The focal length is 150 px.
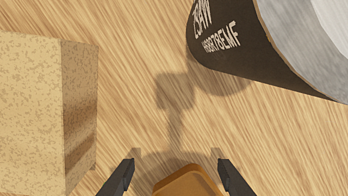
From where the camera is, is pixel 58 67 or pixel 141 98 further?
pixel 141 98

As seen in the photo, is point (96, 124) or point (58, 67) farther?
point (96, 124)

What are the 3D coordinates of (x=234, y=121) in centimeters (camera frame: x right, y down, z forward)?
(6.2, 2.4, 15.5)

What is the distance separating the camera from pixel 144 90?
0.15 metres

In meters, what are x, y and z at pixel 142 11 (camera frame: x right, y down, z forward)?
(-0.027, -0.074, 0.131)

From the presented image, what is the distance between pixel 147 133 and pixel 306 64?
5.84 inches

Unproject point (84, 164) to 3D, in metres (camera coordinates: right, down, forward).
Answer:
(-0.084, 0.063, 0.144)

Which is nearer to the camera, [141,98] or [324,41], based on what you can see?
[324,41]

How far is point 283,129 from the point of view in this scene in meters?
0.16

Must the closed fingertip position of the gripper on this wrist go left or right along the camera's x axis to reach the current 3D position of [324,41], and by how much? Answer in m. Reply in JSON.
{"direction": "right", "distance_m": 0.020}

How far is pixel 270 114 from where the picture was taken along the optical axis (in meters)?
0.15

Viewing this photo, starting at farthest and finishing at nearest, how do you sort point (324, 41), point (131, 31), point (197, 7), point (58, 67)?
point (131, 31), point (58, 67), point (197, 7), point (324, 41)

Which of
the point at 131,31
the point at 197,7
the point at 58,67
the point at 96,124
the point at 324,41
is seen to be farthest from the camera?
the point at 96,124

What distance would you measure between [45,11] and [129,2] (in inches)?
2.88

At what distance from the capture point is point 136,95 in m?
0.15

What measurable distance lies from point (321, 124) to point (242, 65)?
0.565 ft

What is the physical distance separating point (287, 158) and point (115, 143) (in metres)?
0.18

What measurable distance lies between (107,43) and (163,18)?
56mm

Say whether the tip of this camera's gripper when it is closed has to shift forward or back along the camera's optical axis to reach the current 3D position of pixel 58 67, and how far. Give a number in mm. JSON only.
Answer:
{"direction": "back", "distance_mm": 40}

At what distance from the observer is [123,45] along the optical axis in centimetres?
13.8

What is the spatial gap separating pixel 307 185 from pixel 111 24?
26.6 cm

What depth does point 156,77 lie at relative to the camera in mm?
145

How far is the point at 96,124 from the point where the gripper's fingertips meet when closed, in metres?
0.09

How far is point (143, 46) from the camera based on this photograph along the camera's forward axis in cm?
13.8

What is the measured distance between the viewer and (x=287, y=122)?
15.5 centimetres

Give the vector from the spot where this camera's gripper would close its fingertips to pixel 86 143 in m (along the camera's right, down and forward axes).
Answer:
(-0.082, -0.016, 0.006)

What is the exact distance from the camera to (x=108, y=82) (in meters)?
0.15
